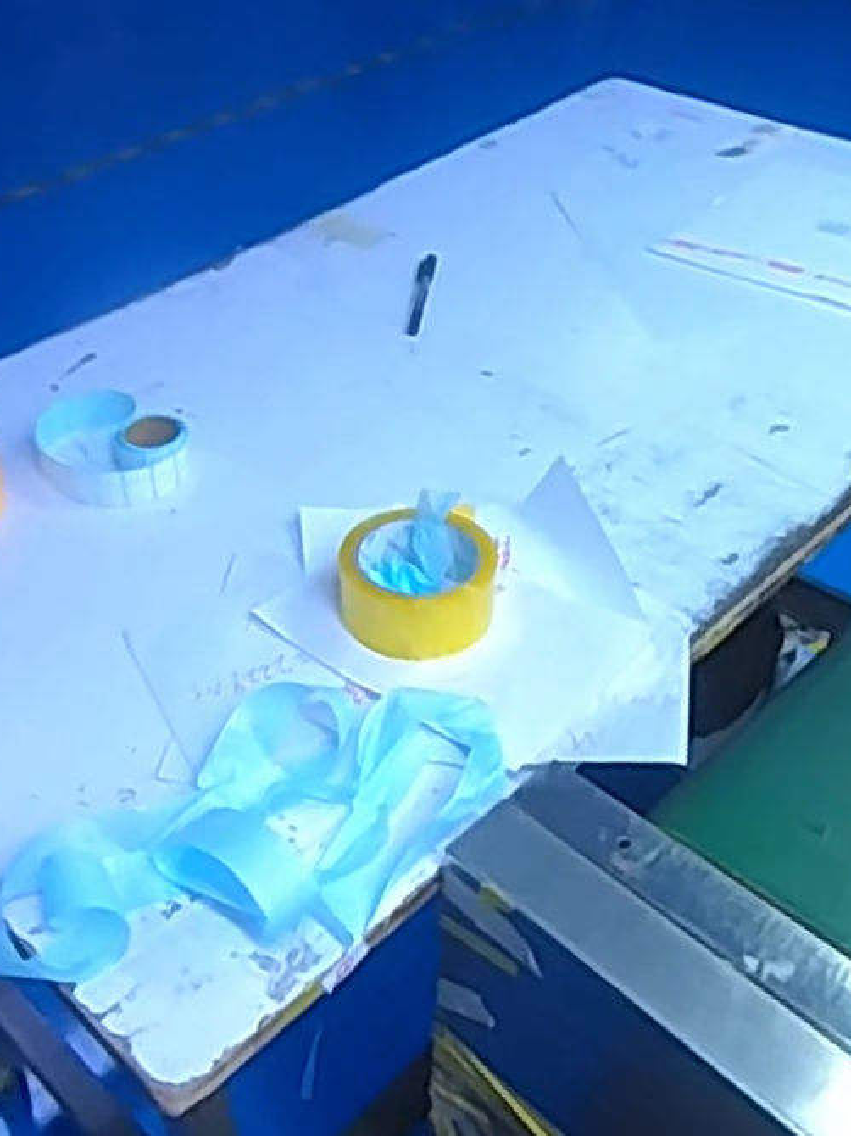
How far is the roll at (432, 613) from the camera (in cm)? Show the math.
Opposite edges: (338, 582), (496, 582)
Actual span: about 10.1 cm
Apparent span = 496 - 338 = 158 px
Focal length: about 1230 px
Distance = focal length * actual span / apparent span = 1230 * 10.1 / 158 = 78.6 cm
